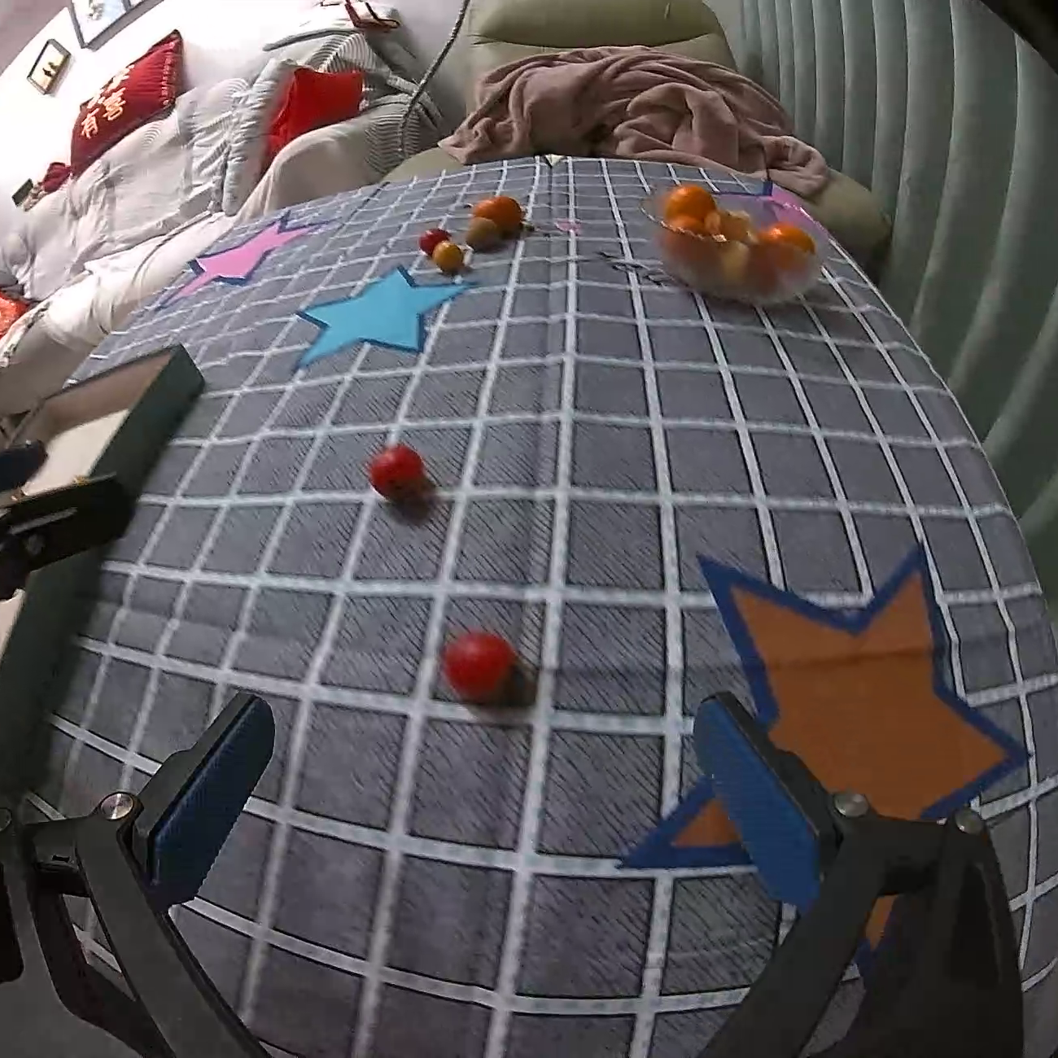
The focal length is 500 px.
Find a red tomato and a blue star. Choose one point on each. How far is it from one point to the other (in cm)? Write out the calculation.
Red tomato: at (478, 659), depth ~ 14.1 cm
Blue star: at (387, 313), depth ~ 29.1 cm
Difference across the image ~ 19.4 cm
Depth difference = 29.1 - 14.1 = 15.0 cm
Total distance = sqrt(difference across the image**2 + depth difference**2) = sqrt(19.4**2 + 15.0**2) = 24.5 cm
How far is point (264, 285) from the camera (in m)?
0.374
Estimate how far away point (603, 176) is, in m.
0.421
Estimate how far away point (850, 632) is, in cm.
13.7
